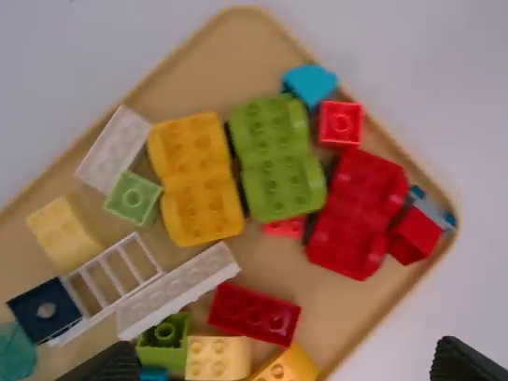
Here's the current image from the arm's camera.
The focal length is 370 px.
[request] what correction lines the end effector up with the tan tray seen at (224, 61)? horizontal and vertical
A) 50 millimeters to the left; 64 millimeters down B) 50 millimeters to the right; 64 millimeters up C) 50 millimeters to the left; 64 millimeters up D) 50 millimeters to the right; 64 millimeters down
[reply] C
